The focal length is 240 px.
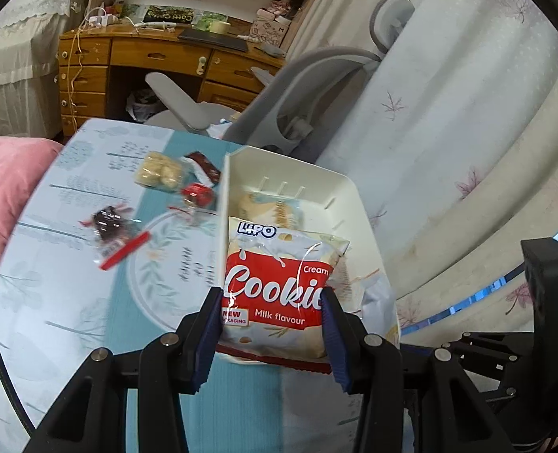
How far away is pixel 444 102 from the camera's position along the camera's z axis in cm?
34.8

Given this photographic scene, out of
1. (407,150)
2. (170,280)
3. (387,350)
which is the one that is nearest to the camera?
(387,350)

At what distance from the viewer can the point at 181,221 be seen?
34.9cm

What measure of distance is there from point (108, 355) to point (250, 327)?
64 millimetres

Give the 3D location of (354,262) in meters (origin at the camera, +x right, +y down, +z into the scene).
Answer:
(0.131, 0.061, 0.403)

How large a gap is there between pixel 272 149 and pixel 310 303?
0.62 m

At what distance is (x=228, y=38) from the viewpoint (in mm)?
868

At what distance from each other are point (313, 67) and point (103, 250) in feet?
1.55

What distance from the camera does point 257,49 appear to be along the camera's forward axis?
955 mm

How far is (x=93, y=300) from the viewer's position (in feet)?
0.74

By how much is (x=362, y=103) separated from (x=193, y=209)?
428mm

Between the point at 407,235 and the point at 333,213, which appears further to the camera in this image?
the point at 333,213

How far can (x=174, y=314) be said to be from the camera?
0.27 metres

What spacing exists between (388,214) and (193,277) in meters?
0.38

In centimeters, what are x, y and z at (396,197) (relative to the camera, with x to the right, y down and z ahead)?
(23.9, -6.1, 45.4)

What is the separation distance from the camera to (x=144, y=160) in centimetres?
34.7

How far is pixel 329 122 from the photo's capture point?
2.062 feet

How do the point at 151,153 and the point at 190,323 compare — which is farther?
the point at 151,153

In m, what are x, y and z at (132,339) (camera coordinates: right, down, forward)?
(-0.171, 0.132, 0.225)

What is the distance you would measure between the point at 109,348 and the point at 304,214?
39.5 centimetres

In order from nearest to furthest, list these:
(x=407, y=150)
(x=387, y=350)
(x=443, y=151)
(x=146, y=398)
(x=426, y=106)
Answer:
(x=146, y=398)
(x=387, y=350)
(x=443, y=151)
(x=426, y=106)
(x=407, y=150)

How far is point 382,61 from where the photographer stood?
1.345 feet

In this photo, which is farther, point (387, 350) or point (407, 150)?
point (407, 150)
